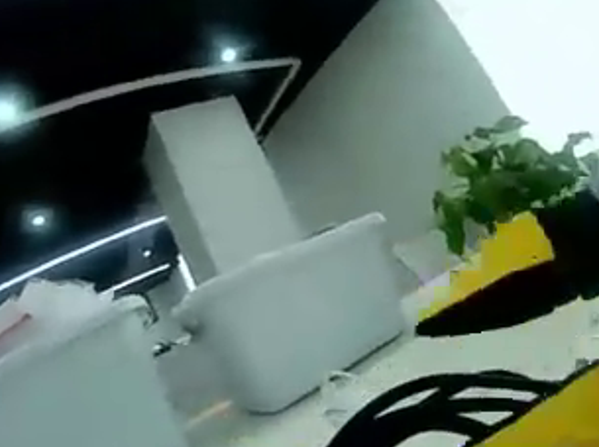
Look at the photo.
1. Estimate depth: point column 238, row 255.
About 9.7 ft.
2. Find the distance between point column 167, row 120 and the camera.
About 10.3 ft.
3. Who is nearer to the camera, point column 244, row 42 or point column 287, row 191?
Point column 244, row 42.
4. What's the depth to point column 468, row 4?
About 7.7 ft.
5. What's the depth of point column 513, row 8 in this frame?
About 6.8 ft.
6. Distance from point column 570, row 398 to point column 167, row 120?
About 11.0 ft.
